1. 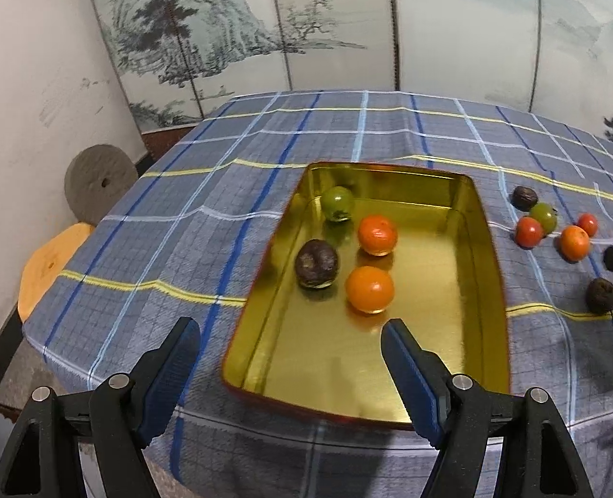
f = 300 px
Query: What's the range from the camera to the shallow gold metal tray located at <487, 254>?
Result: 211 millimetres.
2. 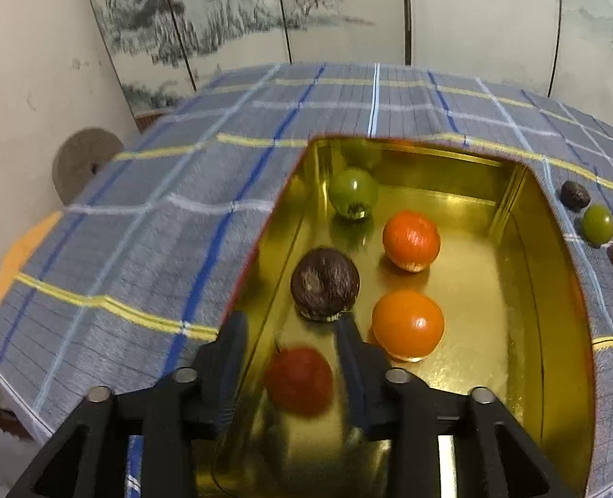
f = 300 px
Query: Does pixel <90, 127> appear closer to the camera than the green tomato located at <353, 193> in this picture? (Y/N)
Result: N.
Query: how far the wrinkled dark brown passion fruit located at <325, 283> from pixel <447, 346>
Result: 81 millimetres.
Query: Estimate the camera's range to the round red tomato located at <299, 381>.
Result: 125 millimetres.
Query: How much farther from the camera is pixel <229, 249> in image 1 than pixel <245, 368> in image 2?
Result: 148 millimetres.
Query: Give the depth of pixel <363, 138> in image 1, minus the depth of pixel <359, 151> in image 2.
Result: 218 millimetres.
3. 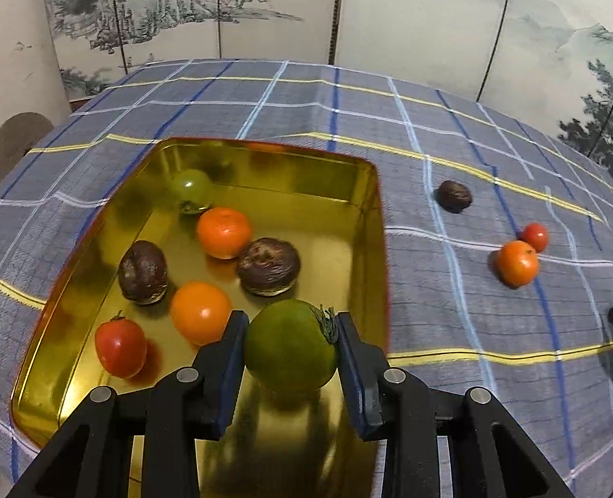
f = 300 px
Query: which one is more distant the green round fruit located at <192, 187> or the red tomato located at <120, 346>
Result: The green round fruit.
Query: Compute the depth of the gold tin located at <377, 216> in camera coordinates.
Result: 186 millimetres.
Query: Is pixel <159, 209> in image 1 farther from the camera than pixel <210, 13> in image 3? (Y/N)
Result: N.
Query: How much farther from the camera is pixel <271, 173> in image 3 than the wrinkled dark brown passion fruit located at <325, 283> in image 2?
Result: 79 millimetres.
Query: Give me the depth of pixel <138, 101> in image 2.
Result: 1289 millimetres.
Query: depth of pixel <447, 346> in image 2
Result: 149 millimetres.
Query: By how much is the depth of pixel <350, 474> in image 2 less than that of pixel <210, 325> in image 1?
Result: 127 millimetres.
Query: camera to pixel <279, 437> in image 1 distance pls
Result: 171 millimetres.
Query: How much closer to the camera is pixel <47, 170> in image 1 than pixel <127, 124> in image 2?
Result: 396 millimetres.
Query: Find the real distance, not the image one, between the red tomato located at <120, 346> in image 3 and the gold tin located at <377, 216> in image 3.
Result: 171 millimetres.
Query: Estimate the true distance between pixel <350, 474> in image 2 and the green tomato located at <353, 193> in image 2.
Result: 170 millimetres.
